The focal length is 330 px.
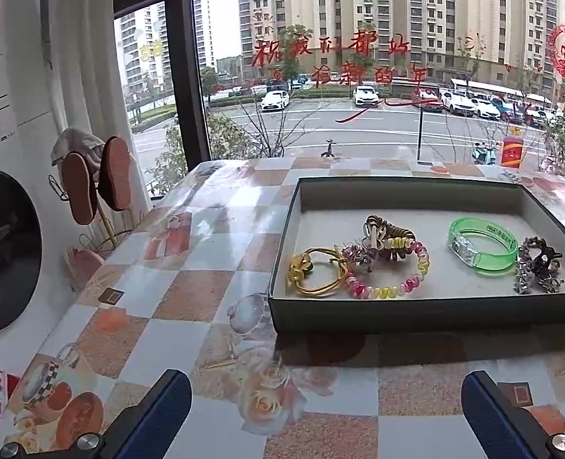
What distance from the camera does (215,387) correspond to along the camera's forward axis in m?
0.193

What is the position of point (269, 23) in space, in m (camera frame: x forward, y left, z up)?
(1.045, 0.073, 0.773)

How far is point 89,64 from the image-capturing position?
965 mm

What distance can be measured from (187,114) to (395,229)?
44.17 inches

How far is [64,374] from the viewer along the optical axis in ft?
0.681

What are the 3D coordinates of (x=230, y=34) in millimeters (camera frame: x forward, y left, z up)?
(1084, 219, 755)

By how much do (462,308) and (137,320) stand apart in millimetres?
259

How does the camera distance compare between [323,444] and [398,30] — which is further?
[398,30]

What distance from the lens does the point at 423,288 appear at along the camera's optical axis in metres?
0.245

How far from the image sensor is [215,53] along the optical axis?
3.706 ft

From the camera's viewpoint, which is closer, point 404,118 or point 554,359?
point 554,359

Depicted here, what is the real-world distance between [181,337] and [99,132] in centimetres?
119.7

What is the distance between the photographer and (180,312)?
0.857ft

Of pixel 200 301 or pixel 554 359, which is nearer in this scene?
pixel 554 359

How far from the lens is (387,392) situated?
0.174 m

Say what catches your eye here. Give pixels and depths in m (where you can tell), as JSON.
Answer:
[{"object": "pastel bead bracelet", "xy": [389, 269]}, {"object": "tray", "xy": [434, 311], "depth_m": 0.193}, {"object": "patterned table", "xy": [323, 457], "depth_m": 0.144}]

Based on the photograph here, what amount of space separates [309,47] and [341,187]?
93.4 centimetres

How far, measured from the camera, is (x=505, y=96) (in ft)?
3.259
